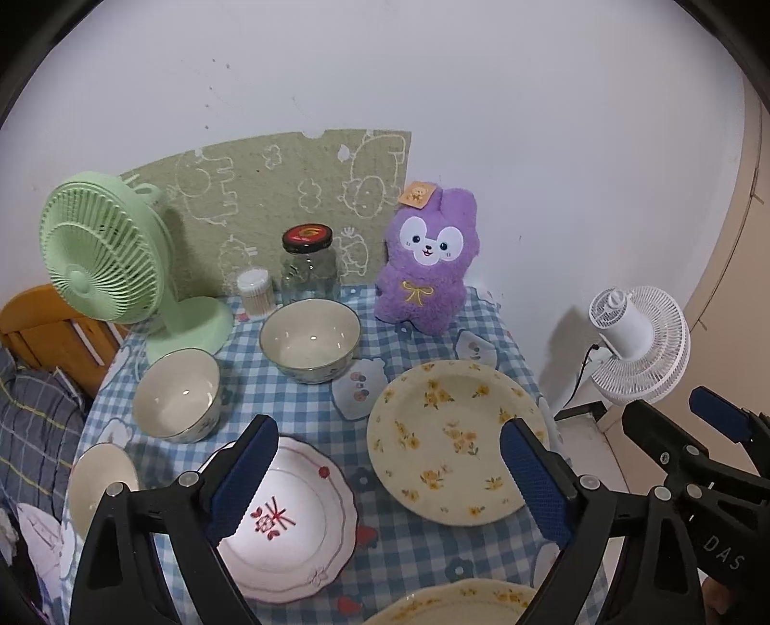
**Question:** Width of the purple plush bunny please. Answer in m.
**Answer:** 0.121 meters

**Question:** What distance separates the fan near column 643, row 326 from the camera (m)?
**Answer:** 0.436 meters

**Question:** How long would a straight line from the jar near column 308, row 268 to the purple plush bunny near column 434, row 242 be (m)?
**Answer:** 0.174 meters

